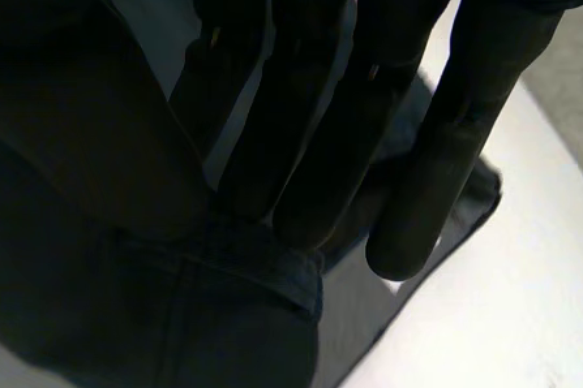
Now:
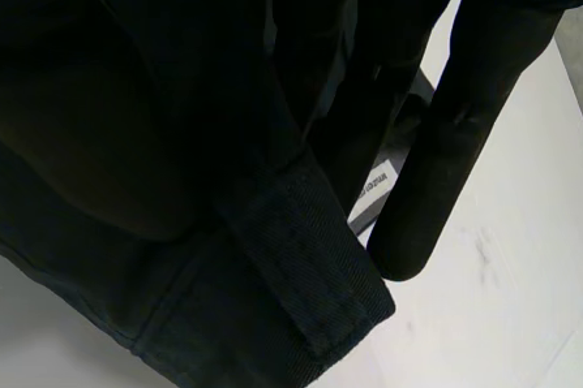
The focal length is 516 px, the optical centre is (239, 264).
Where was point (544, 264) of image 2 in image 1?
out of view
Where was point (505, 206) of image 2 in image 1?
[566, 333]
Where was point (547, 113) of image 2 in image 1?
[578, 221]
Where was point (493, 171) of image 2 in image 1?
[545, 297]
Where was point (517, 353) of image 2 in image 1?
out of view
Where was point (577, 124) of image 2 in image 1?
out of view
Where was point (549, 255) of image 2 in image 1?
out of view
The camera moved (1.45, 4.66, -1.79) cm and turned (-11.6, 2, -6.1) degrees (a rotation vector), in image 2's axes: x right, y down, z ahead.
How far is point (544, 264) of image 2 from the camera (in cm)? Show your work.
Match in image 1: out of view, so can't triangulate
Depth: about 45.1 cm
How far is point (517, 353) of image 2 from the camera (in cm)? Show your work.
Match in image 1: out of view, so can't triangulate
Depth: about 38.3 cm
